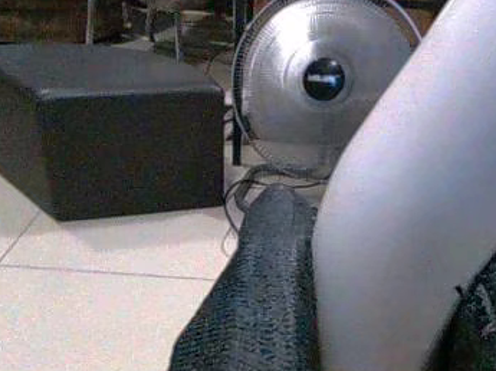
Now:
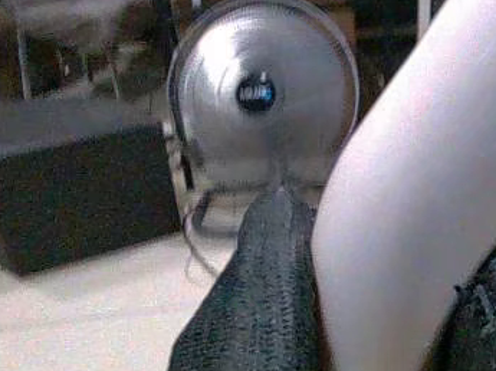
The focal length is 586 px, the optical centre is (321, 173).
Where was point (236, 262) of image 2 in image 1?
on the gripper
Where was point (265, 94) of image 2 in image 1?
[333, 81]
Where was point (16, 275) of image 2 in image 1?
[55, 219]
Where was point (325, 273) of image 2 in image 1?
moved
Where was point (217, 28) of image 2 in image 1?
[295, 6]
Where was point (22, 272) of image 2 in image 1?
[61, 217]
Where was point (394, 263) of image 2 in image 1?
moved
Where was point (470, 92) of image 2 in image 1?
moved
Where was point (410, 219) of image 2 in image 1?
moved
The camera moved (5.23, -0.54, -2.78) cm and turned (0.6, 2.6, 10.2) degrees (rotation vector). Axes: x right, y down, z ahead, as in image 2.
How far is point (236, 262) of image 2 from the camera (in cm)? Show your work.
In image 1: it moves with the camera, so can't triangulate
Depth by eye ≈ 7.2 cm
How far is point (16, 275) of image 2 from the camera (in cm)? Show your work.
In image 1: (55, 219)
Lens distortion: small
With the camera's turn undone = (55, 219) rotated by (-0.6, -2.6, -10.2) degrees = (35, 276)
Disparity in x = 35 - 16 = 19 px
Pixels from centre = 35 - 321 = -286 px
Depth = (focal length × move right - pixels from centre × move ahead) / disparity = (586 × 5.23 - (-286) × (-2.78)) / 19 = (3064.78 - 795.08) / 19 = 2269.7 / 19 = 119.5 cm
